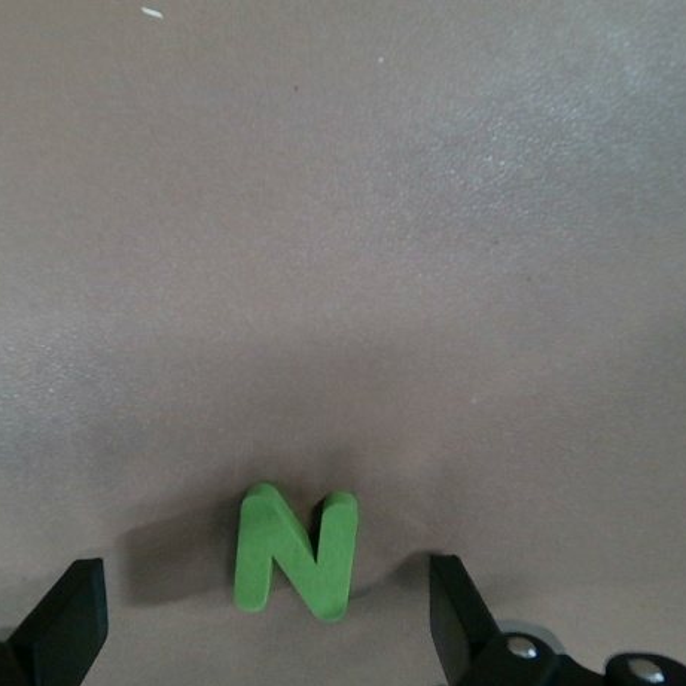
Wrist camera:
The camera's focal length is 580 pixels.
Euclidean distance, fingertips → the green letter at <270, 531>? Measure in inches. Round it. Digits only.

1

